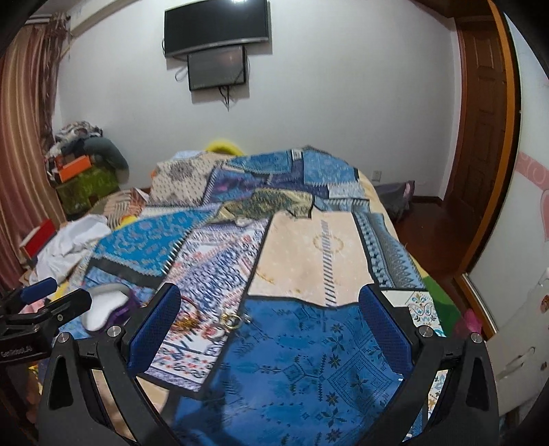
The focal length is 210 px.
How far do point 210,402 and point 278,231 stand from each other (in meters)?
0.278

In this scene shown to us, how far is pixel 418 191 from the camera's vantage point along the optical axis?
1.641m

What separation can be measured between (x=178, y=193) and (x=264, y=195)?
0.295 metres

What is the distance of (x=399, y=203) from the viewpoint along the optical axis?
4.402ft

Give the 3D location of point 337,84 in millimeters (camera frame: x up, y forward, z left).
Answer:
(997, 1180, -489)

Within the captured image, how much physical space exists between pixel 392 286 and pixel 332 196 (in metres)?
0.396

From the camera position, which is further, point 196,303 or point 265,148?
point 265,148

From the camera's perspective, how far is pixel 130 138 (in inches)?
53.69

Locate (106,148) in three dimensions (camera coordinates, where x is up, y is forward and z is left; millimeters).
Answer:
(611, 1202, 1246)

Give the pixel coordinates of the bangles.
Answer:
(187, 321)

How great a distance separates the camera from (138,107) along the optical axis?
1.229m

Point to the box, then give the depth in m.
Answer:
(103, 310), 0.221 m

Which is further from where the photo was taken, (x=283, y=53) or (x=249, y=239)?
(x=283, y=53)

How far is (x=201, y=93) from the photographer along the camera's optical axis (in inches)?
48.33

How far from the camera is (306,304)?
22.4cm

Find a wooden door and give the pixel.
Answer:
(480, 137)

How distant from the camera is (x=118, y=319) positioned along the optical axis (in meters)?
0.215

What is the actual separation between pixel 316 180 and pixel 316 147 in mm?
880

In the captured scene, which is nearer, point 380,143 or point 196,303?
point 196,303

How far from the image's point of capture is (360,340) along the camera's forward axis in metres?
0.175
